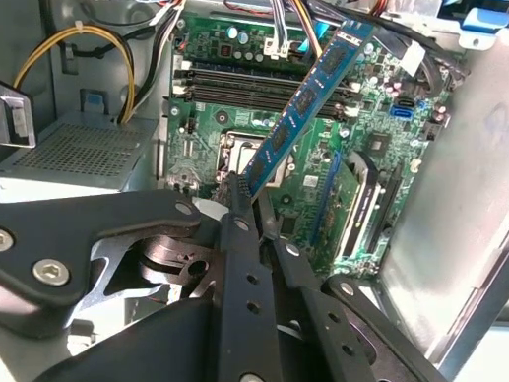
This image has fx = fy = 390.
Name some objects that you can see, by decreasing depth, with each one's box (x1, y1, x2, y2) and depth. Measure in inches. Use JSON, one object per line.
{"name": "green expansion card", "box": [164, 14, 450, 278], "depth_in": 13.6}
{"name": "yellow cable", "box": [14, 25, 135, 123], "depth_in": 10.8}

